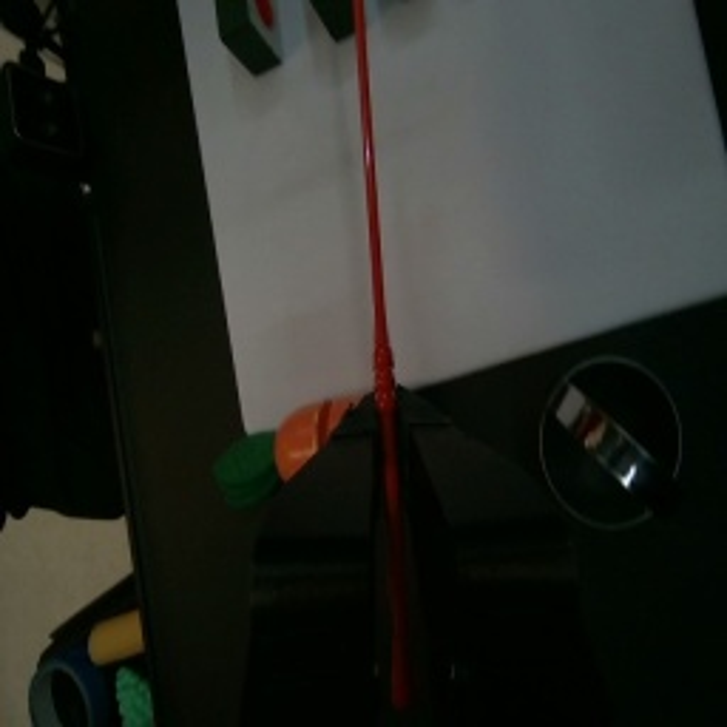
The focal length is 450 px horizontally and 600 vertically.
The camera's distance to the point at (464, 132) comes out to 234 mm.
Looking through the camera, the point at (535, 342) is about 225 mm away.
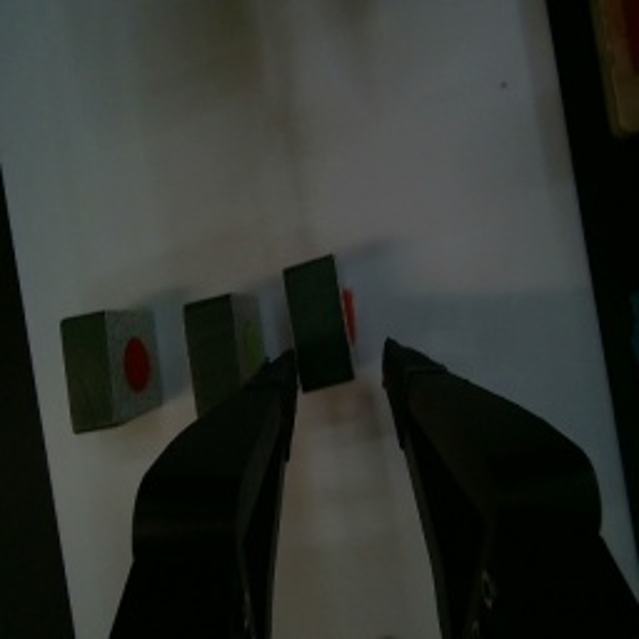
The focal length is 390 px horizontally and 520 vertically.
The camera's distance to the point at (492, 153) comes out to 171 mm.
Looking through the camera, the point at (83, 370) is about 155 mm away.
